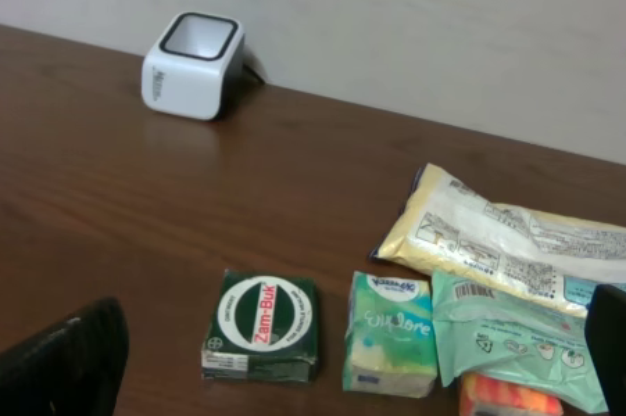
**Question:** Estimate the width of the small tissue pack: is it above 2cm? True or false?
**Answer:** true

**Question:** With the gripper camera fixed, should the mint-green pouch be shifted right or left to centre it horizontally?
**Answer:** left

**Question:** Suppose the orange packet at (505, 398) doesn't move. Would the large pale packet at (518, 241) have to travel farther from the camera or closer to the camera to reach it?
**Answer:** closer

**Question:** Compared with the orange packet at (505, 398), is the small tissue pack further right or left in the photo?
**Answer:** left

